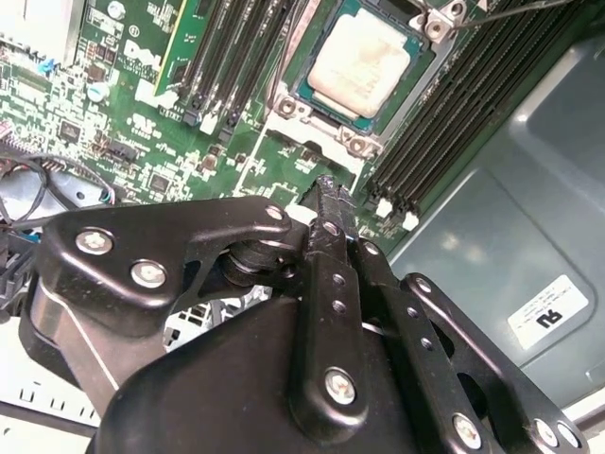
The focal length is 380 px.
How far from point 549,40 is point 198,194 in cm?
21.5

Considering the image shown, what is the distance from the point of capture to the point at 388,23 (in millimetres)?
186

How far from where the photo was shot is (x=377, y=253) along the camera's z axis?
13.0cm

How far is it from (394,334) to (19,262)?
0.208m

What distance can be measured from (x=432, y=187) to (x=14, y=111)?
10.00 inches

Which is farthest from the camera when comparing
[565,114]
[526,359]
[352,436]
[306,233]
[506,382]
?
[565,114]

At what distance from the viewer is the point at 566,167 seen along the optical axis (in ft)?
0.553

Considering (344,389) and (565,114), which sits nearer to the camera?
(344,389)

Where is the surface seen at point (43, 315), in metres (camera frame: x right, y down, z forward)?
(-0.047, 0.017, 0.068)

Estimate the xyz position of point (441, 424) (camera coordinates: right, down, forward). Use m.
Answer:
(0.024, 0.034, 0.064)

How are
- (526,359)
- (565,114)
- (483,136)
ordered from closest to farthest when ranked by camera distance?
(526,359) < (565,114) < (483,136)

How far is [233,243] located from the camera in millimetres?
105

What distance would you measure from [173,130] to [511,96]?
0.194 m

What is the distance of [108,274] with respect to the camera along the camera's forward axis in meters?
0.064

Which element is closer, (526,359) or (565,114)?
(526,359)

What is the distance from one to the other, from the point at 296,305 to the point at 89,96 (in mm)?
193

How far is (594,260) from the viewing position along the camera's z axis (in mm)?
139

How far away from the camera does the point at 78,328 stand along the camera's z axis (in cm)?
6.3

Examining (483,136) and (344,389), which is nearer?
(344,389)

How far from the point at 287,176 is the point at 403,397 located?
0.178 metres

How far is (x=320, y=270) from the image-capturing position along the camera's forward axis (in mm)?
91

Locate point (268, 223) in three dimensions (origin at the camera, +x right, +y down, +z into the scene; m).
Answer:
(-0.009, 0.000, 0.107)

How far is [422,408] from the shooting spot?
69 mm
